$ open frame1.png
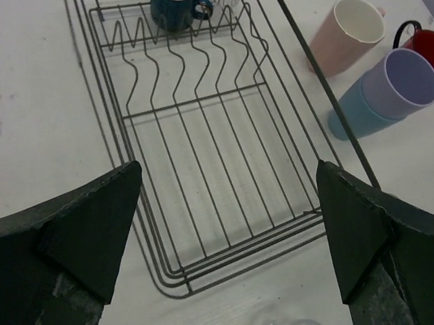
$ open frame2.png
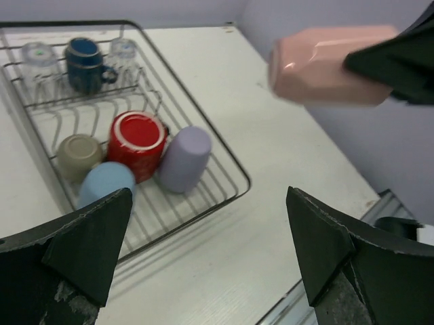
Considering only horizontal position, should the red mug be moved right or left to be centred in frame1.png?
left
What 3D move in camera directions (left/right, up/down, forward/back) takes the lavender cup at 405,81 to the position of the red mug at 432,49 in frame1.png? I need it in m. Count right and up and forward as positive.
[+0.111, +0.076, +0.126]
